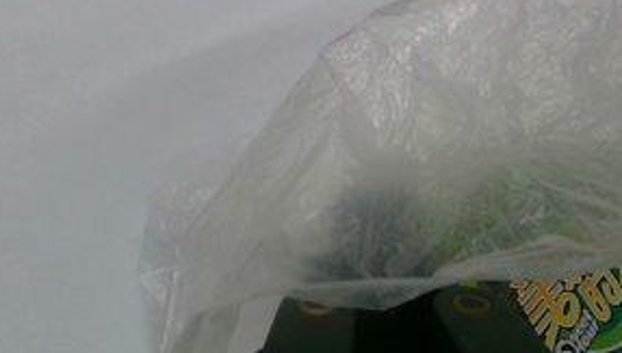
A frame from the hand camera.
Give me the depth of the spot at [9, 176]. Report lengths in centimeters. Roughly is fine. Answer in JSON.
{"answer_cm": 17}
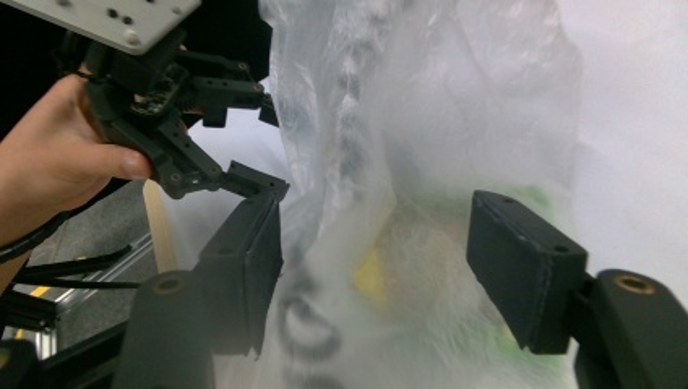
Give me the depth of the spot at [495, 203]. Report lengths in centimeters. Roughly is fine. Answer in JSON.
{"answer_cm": 9}
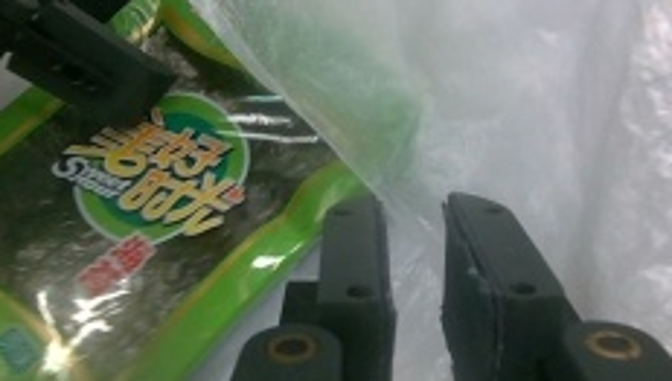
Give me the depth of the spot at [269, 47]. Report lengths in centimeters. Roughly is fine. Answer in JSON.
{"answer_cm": 19}
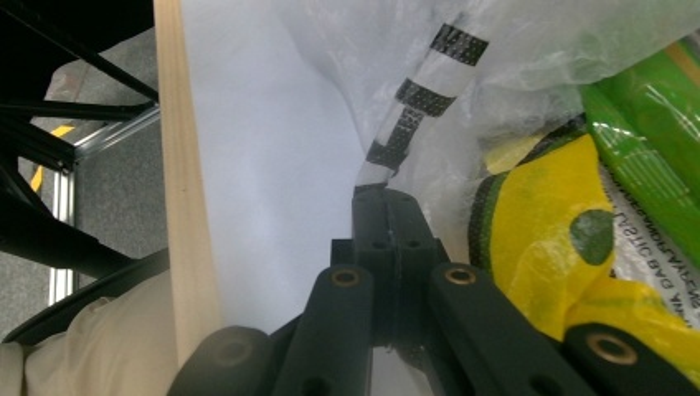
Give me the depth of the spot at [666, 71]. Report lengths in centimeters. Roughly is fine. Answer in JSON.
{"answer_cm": 9}
